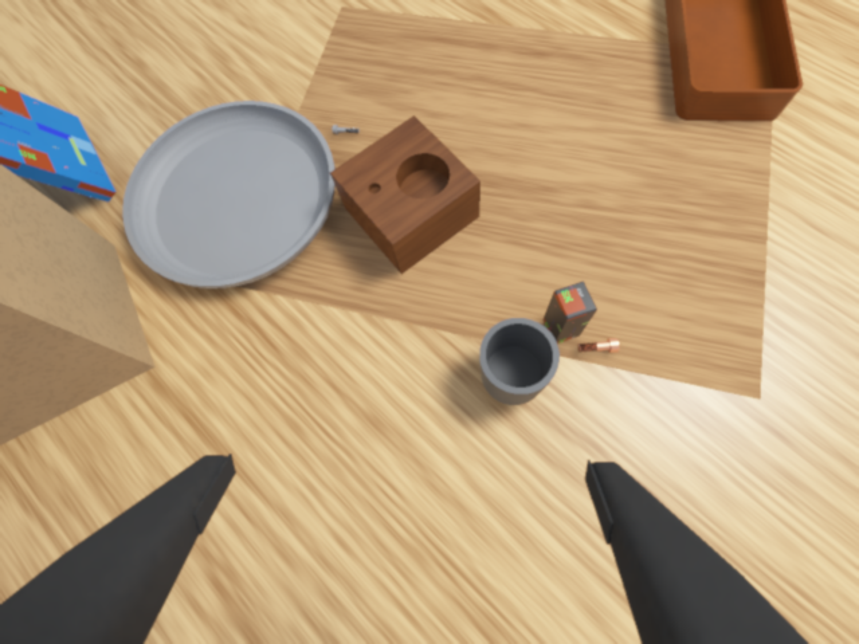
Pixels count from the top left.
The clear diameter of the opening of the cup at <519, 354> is 4cm.
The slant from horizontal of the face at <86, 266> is 90°.
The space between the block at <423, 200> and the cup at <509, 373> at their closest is 8cm.
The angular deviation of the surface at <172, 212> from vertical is 90°.
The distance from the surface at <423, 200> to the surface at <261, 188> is 15cm.
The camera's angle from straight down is 20°.
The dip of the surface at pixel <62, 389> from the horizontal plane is 90°.
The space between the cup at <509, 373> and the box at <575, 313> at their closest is 1cm.
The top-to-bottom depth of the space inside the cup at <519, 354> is 4cm.
